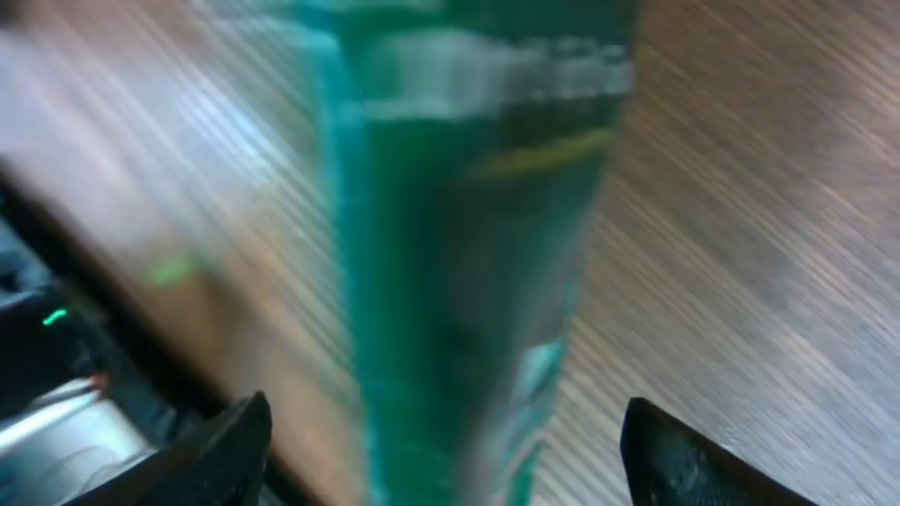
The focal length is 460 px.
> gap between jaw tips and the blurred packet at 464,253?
0.091m from the fingertips.
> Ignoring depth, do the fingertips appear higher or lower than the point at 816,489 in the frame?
In the frame, the fingertips appear higher than the point at 816,489.
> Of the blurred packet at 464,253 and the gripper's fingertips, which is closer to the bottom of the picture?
The gripper's fingertips are closer to the bottom edge than the blurred packet at 464,253.
